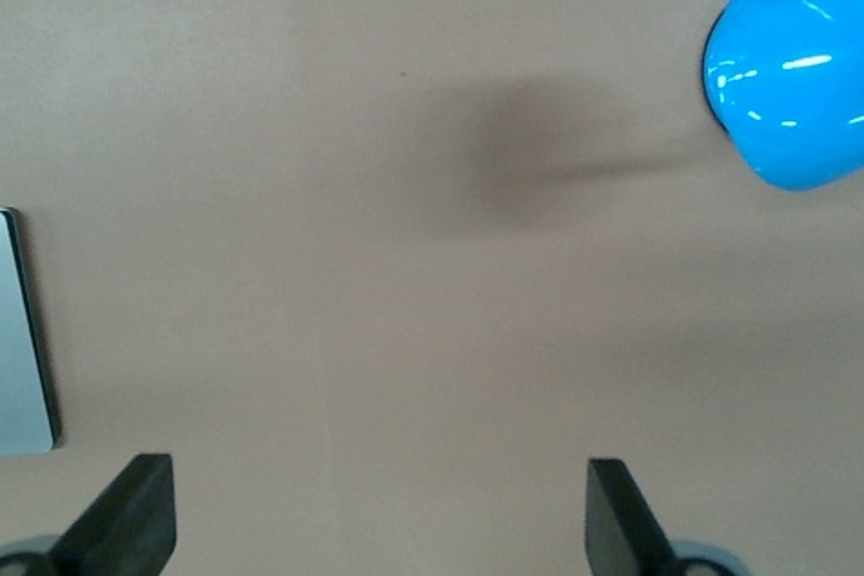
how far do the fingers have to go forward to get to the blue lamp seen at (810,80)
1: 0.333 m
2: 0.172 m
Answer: 2
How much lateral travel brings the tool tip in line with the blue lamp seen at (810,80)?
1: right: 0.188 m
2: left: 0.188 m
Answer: 1
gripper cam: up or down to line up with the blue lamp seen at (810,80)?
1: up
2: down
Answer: 1
